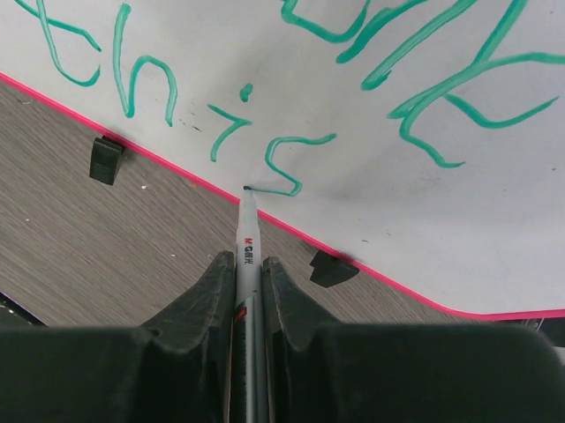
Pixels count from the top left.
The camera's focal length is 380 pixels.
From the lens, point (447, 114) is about 11.4 cm away.
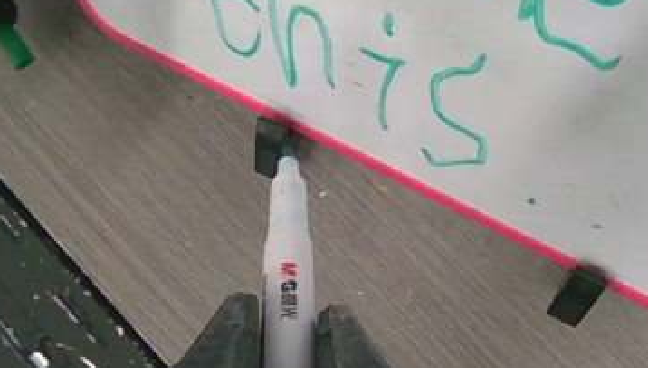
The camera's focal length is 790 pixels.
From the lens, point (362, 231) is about 36.5 cm away.
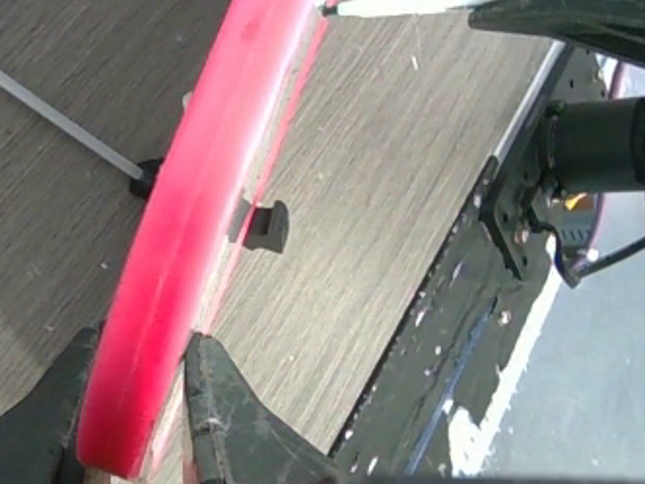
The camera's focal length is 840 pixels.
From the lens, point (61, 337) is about 30.7 cm away.
